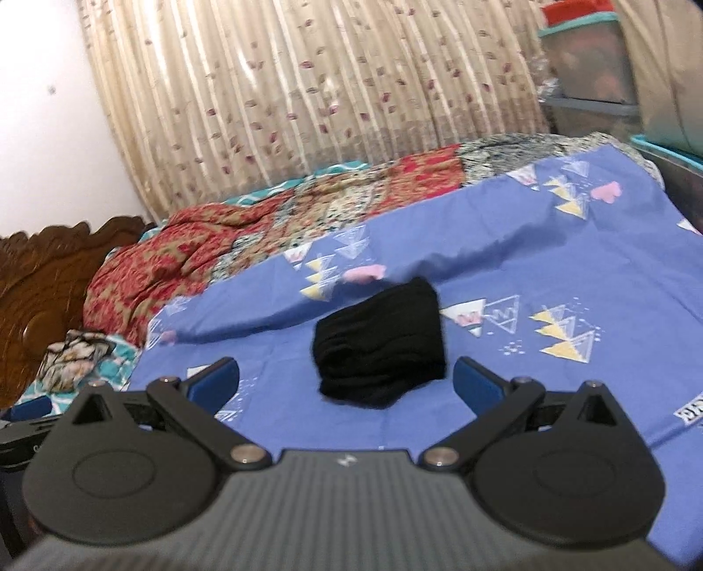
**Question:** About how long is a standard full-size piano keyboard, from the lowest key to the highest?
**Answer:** About 1.2 metres (4 feet)

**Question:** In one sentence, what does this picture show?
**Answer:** A two-fingered gripper faces a folded black piece of clothing on a bed in a bedroom.

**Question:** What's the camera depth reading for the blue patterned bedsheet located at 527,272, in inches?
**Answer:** Relative to the camera, the blue patterned bedsheet located at 527,272 sits at a depth of 21.4 in.

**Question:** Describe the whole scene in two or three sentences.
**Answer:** A folded black garment lies on a bed covered with a blue sheet printed with triangles and other shapes, with a dark gripper in the foreground. Colorful patterned fabrics are spread along the far side of the bed, in front of a cream curtain with a leaf-like print. A carved wooden headboard stands on the left, and plastic storage bins are stacked on the right.

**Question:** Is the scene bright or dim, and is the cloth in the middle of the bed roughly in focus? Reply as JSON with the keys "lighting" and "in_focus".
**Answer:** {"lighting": "bright", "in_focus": true}

